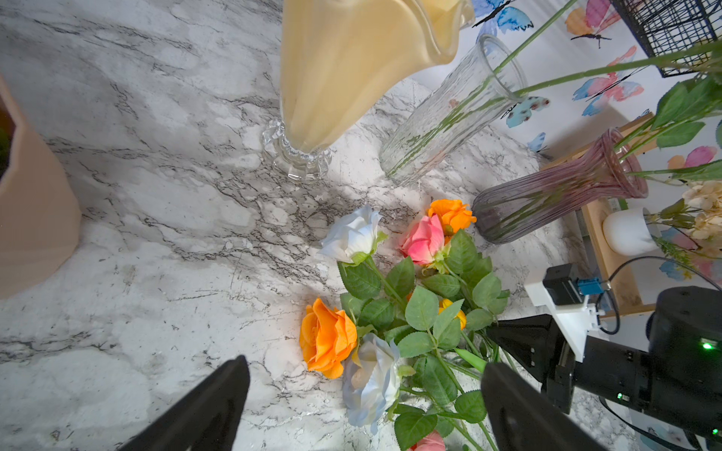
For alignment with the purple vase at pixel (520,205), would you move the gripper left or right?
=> Right, as far as I can tell.
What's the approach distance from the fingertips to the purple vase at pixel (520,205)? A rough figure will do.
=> Something like 12 inches.
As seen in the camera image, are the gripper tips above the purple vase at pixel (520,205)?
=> No.
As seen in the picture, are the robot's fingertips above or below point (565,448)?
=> The robot's fingertips appear above point (565,448) in the picture.
